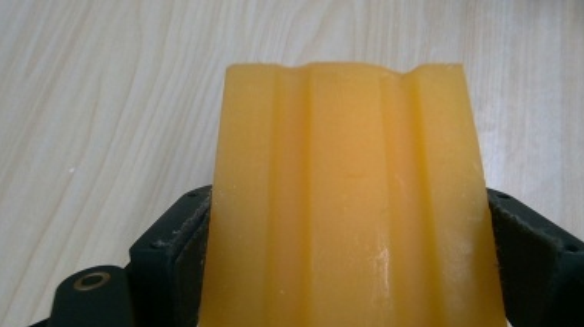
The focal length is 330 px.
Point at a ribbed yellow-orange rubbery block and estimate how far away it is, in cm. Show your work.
Pixel: (352, 280)
Edges: (212, 215), (489, 215)
Size in the image = 489 - 212 = 277 px
Real size: about 6.4 cm
Depth = focal length * real size / size in the image = 330 * 6.4 / 277 = 7.6 cm
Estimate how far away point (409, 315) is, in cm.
7.1
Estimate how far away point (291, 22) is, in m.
0.210
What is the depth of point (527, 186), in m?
0.173
